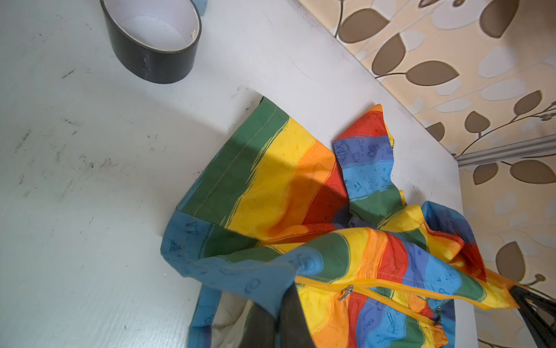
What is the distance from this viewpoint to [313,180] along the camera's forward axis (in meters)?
0.315

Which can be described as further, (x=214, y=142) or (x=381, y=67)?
(x=381, y=67)

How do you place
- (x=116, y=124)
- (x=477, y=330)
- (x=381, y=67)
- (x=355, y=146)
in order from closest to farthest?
1. (x=116, y=124)
2. (x=355, y=146)
3. (x=381, y=67)
4. (x=477, y=330)

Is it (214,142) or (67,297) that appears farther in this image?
(214,142)

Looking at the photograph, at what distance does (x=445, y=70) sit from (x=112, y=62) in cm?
66.4

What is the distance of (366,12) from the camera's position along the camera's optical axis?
41.5cm

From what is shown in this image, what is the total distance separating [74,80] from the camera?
188mm

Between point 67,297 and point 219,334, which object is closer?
point 67,297

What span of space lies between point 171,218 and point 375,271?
0.229 m

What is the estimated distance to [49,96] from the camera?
17.7cm

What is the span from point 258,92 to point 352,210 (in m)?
0.242

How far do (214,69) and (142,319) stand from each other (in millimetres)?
278

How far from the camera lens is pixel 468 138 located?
655 mm

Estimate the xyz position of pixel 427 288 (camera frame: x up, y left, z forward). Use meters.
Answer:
(-0.144, -0.201, 0.260)

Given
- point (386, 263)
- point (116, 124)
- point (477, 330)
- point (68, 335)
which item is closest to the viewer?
point (68, 335)

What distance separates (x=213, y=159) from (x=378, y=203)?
32.0cm

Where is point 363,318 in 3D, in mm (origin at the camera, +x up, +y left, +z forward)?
(-194, -123, 279)

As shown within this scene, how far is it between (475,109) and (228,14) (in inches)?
27.35

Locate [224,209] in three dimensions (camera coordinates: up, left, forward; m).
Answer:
(-0.040, 0.065, 0.235)

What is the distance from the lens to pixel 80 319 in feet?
0.524

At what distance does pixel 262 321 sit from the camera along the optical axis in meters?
0.064

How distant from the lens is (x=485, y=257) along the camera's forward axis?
0.616 m

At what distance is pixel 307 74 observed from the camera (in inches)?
14.54
